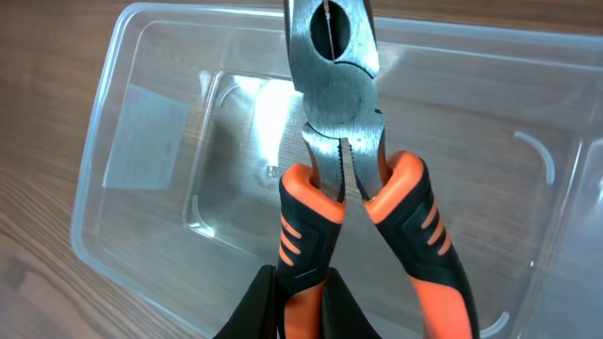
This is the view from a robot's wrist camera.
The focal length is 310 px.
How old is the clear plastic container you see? Can't tell its age from a photo
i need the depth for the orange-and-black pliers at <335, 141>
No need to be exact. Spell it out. Seventy-four millimetres
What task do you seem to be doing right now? Moving pliers into or out of a bin
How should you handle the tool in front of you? Grip it firmly by a padded handle
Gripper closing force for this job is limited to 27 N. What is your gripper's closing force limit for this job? The closing force limit is 27 N.
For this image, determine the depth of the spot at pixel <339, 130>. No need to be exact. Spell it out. Seventy-three millimetres
